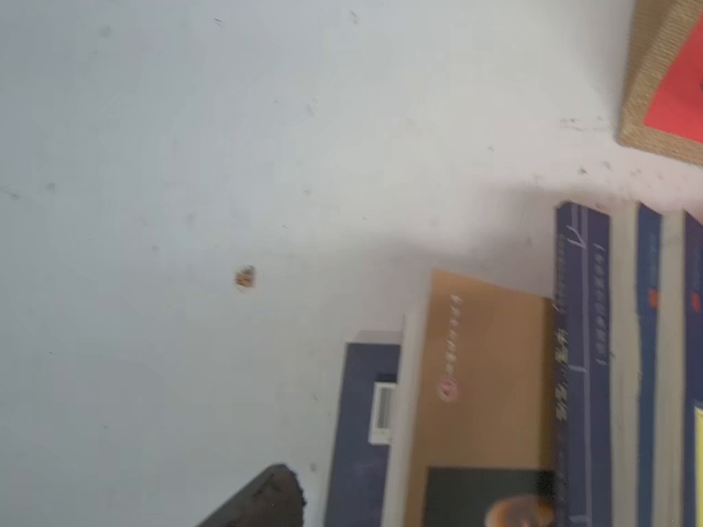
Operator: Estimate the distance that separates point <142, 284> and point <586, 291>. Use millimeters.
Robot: About 219 mm
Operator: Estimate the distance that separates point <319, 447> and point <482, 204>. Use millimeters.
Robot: About 146 mm
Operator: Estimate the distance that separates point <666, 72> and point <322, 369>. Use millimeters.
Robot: About 222 mm
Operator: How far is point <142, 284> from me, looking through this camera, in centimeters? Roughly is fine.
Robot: About 27 cm
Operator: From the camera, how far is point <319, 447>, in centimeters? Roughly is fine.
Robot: About 23 cm
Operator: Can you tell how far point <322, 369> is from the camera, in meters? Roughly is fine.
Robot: About 0.24 m
